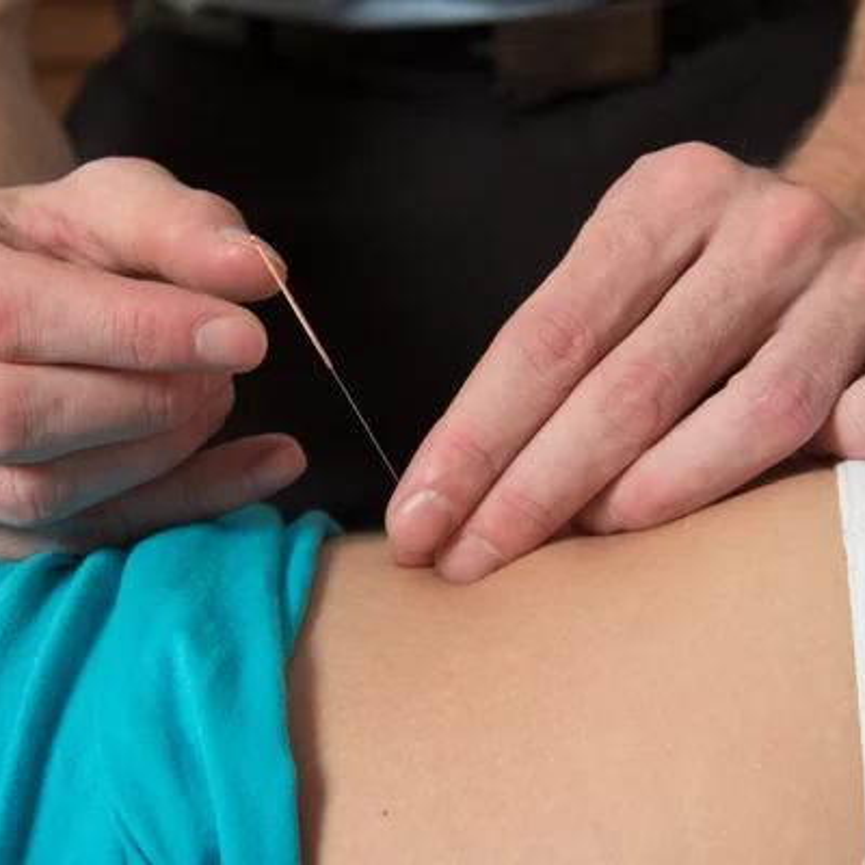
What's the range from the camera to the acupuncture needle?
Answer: I'd say 0.487 meters.
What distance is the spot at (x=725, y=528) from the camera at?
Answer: Somewhere near 0.473 meters.
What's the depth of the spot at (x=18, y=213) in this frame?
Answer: Estimated at 0.501 meters.
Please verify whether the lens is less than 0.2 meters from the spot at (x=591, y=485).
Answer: no
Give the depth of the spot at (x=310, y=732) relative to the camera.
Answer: It's about 0.451 meters away.
